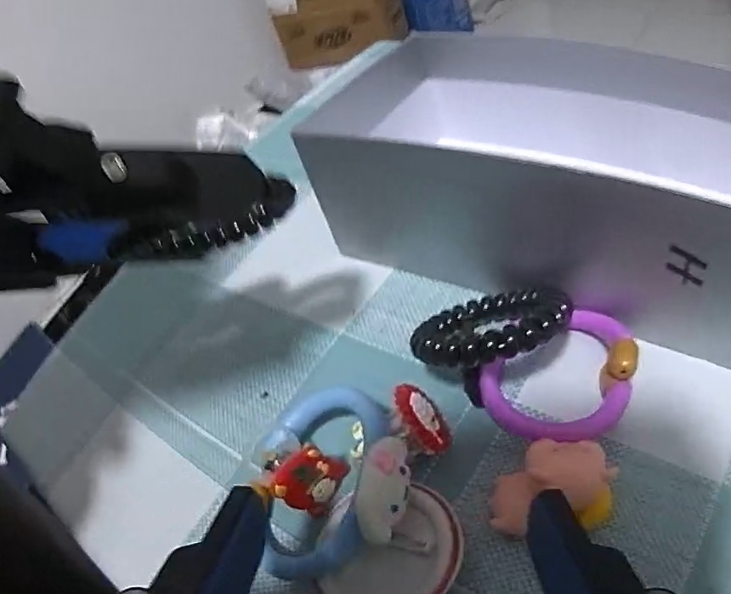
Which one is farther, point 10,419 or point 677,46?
point 677,46

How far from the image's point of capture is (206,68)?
3.484 ft

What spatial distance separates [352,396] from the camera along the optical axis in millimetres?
164

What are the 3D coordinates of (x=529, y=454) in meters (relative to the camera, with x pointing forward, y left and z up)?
(0.125, -0.042, -0.040)

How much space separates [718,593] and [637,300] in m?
0.091

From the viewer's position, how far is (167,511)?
0.164 m

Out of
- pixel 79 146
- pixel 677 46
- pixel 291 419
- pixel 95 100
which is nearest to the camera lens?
pixel 79 146

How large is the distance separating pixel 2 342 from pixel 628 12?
1.851m

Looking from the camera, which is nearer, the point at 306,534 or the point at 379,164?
the point at 306,534

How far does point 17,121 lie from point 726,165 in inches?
9.37

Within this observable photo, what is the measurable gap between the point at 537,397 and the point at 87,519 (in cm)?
17.4

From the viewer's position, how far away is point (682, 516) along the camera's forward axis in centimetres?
11.6

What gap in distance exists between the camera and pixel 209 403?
0.192 m

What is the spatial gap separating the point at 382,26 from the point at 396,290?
1017 mm

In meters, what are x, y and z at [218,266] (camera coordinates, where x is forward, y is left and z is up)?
(0.248, 0.071, 0.016)

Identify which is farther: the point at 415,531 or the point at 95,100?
the point at 95,100

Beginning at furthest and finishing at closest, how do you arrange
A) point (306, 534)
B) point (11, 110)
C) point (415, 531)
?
point (306, 534) → point (415, 531) → point (11, 110)

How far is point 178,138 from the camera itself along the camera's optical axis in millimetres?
1074

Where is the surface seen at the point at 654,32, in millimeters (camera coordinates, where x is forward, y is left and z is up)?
(1195, -798, 784)

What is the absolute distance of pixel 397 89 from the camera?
0.230m

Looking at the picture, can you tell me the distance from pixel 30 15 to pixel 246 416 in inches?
38.62

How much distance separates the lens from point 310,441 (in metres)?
0.168

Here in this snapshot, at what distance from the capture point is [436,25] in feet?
4.044
